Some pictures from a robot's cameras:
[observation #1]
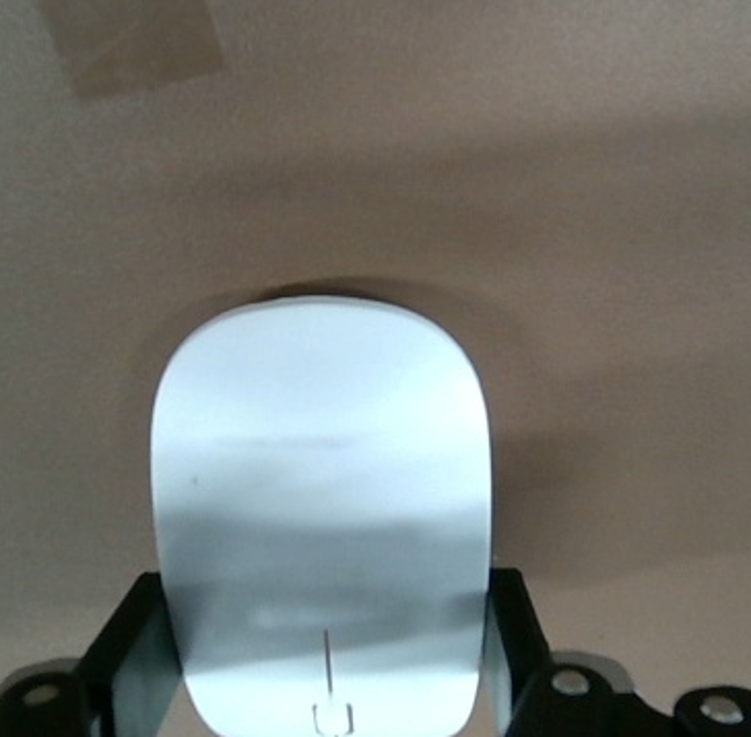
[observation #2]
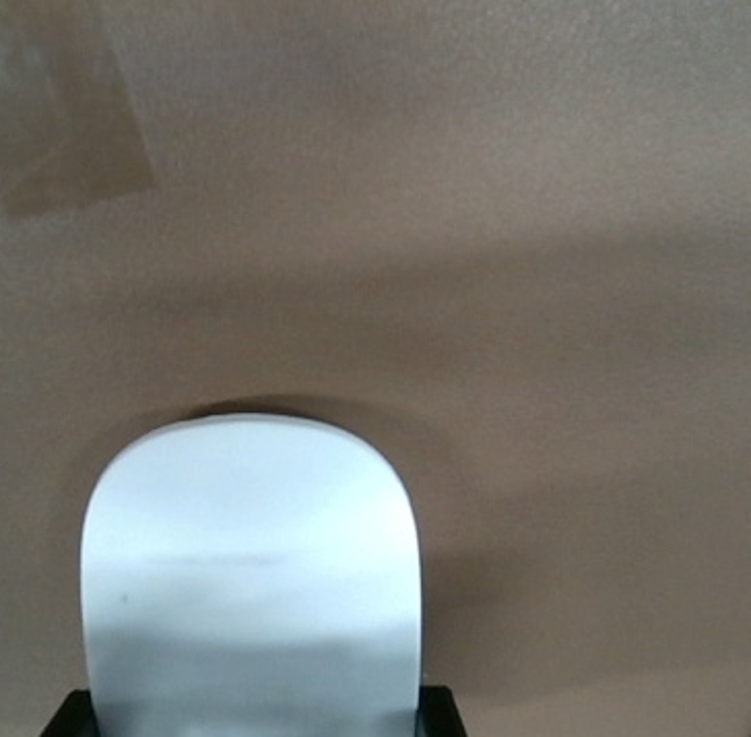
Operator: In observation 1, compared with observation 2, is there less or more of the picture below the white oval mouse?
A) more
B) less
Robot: A
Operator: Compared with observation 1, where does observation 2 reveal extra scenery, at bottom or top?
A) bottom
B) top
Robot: B
